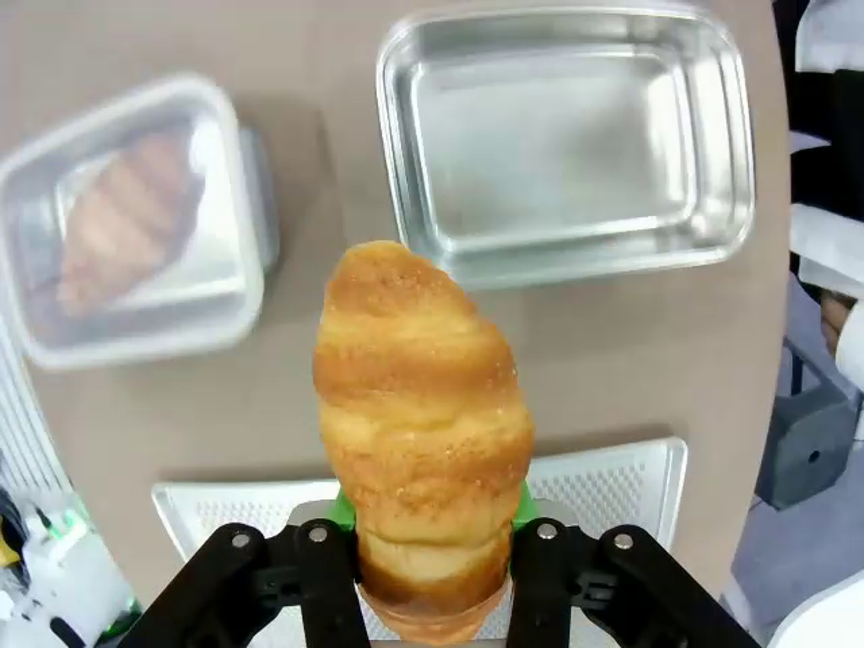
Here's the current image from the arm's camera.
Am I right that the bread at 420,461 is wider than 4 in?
nope
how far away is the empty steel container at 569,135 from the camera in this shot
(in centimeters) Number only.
25.5
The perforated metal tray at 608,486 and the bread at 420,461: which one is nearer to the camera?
bread
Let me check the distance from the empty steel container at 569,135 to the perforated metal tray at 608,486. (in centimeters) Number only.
24.1
